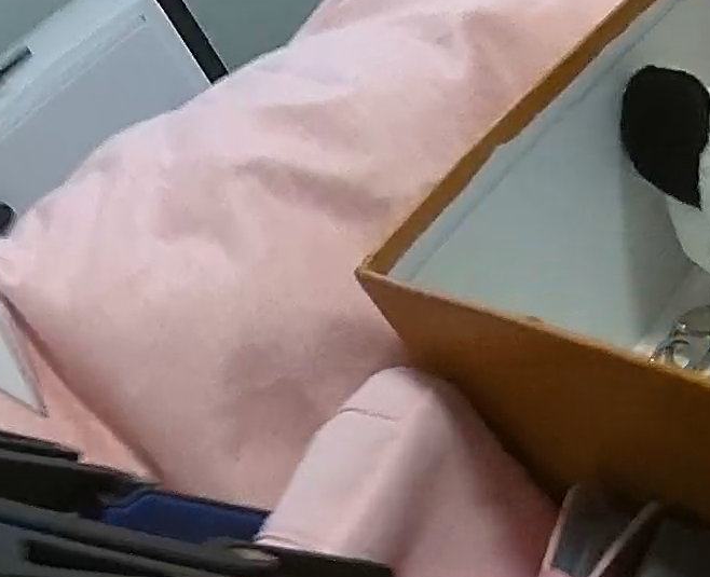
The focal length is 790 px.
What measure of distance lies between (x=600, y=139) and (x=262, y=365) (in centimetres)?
13.3

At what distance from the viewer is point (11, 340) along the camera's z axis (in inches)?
9.80

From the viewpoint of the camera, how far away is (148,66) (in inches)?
28.00

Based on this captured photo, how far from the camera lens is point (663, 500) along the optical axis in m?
0.17

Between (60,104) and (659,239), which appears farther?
(60,104)

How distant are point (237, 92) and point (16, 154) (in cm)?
43.5

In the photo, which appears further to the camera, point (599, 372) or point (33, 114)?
point (33, 114)

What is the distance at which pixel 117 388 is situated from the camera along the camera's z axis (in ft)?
0.77

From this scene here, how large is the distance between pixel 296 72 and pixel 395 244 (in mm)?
127

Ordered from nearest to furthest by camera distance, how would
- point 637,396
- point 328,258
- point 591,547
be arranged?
point 637,396 → point 591,547 → point 328,258

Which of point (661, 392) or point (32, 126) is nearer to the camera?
point (661, 392)

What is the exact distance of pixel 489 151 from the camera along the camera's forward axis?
0.23 meters

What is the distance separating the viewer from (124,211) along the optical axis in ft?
0.89

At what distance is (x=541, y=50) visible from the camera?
11.18 inches

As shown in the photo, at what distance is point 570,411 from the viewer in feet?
0.57

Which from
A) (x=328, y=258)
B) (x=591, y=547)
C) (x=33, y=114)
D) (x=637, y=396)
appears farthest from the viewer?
(x=33, y=114)

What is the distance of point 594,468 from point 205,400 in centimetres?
11.1

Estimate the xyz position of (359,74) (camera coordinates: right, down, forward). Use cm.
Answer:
(0.0, -7.8, 28.9)

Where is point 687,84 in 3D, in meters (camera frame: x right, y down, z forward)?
(0.106, -0.072, 0.247)

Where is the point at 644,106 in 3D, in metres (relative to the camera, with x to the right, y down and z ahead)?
(0.094, -0.065, 0.256)

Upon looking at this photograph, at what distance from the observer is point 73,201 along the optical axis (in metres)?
0.29

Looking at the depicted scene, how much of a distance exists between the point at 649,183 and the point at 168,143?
17.3 centimetres

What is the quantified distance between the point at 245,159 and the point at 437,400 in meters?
0.11
